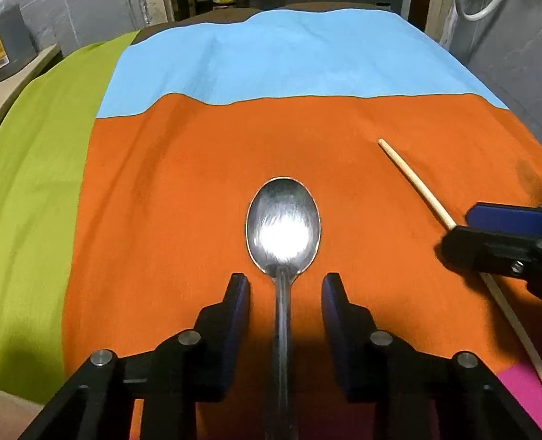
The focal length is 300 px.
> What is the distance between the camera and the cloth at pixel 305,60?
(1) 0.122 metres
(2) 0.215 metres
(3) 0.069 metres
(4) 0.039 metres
(2) 0.215 metres
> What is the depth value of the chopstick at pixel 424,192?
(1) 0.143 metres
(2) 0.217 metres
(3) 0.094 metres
(1) 0.143 metres
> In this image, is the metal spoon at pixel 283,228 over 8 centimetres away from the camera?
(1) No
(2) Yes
(2) Yes
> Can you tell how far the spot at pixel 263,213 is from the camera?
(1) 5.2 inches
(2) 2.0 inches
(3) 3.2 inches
(1) 5.2 inches
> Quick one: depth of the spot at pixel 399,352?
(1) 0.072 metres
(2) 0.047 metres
(1) 0.072 metres
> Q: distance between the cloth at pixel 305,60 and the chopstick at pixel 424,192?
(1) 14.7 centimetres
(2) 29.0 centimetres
(1) 14.7 centimetres
